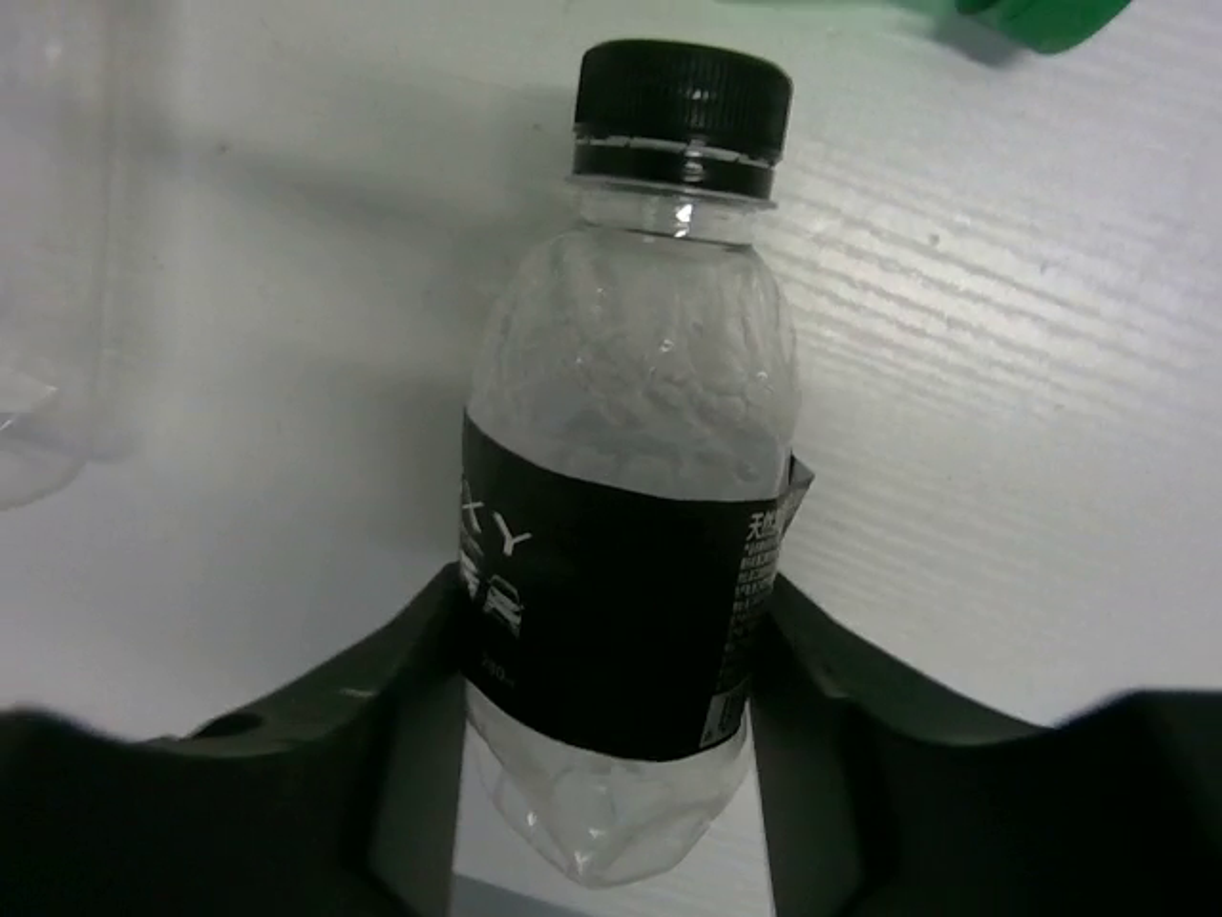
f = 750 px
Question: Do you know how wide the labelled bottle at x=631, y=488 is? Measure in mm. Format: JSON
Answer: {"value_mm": 50}

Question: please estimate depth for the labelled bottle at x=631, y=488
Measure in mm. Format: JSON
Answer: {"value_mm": 104}

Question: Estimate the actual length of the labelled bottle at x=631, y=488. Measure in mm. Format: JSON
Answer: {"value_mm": 131}

